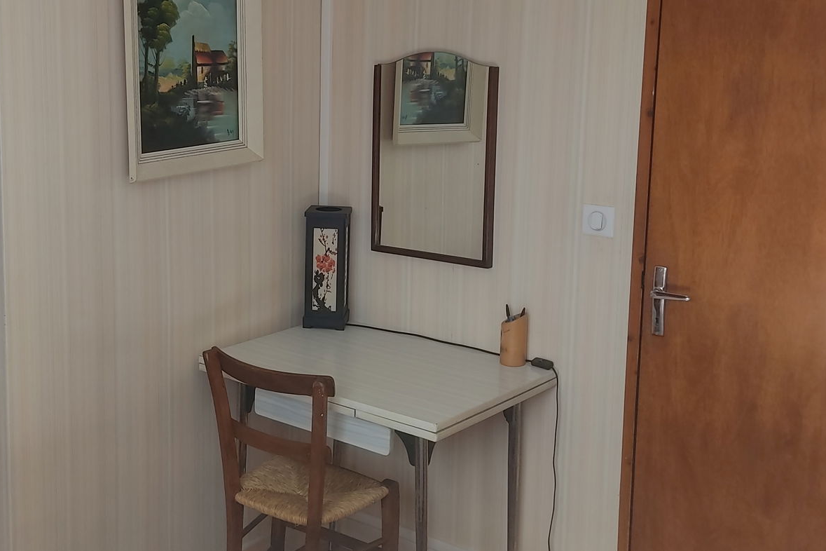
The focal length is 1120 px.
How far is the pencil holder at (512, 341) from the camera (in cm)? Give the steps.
Edges: (521, 310), (519, 367)
Actual span ≈ 15.6 cm
Span in pixels = √((521 - 519)² + (367 - 310)²) = 57 px
Depth = focal length · actual span / span in pixels = 1120 · 15.6 / 57 = 306.5 cm
